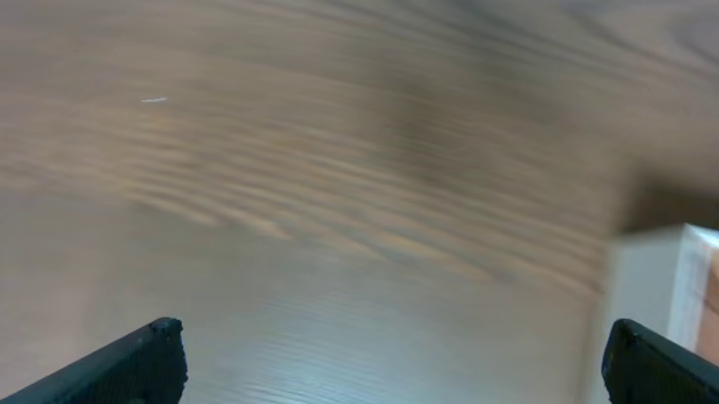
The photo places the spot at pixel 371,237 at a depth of 355 millimeters.
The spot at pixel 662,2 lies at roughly 371 millimeters from the camera.
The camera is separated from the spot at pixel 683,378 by 68 millimeters.
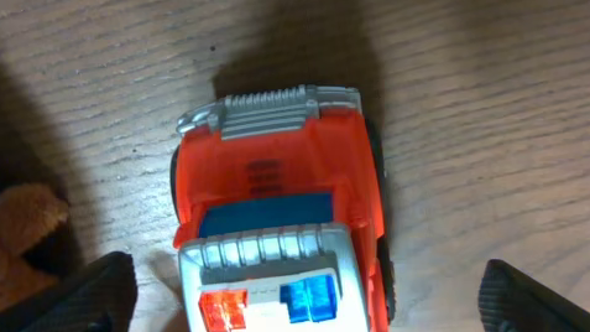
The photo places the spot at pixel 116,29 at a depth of 131 millimeters.
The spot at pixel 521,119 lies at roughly 137 millimeters from the camera.
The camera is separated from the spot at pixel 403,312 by 172 millimeters.
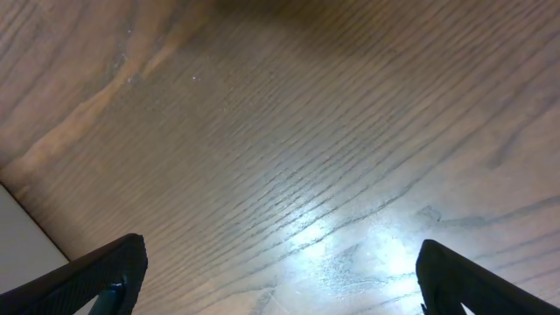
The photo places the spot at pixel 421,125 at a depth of 173 millimeters.
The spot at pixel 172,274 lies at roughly 232 millimeters from the camera.
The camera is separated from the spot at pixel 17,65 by 196 millimeters.
